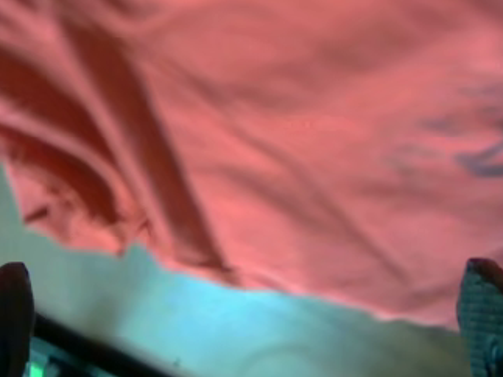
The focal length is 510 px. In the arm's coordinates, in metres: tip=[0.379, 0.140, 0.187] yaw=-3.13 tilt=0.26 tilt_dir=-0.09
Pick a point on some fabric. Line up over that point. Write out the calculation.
Fabric: pixel (334, 64)
Spot straight below the gripper: (339, 40)
Offset right in the picture: about -0.002 m
Offset up in the picture: about -0.014 m
Picture right, in the arm's axes = (cos(yaw), sin(yaw)) = (cos(-3.13), sin(-3.13)) = (-1.000, -0.012)
Picture up, in the arm's axes = (-sin(yaw), cos(yaw)) = (0.012, -1.000)
Move = offset right * picture right + offset up * picture up = -0.002 * (-1.000, -0.012) + (-0.014) * (0.012, -1.000) = (0.002, 0.014) m
Goal = tip + move = (0.379, 0.140) + (0.002, 0.014) = (0.381, 0.154) m
Length of the move = sqrt(0.002^2 + 0.014^2) = 0.014 m
Lined up to begin with (within 0.02 m)? 0.014 < 0.02, so yes
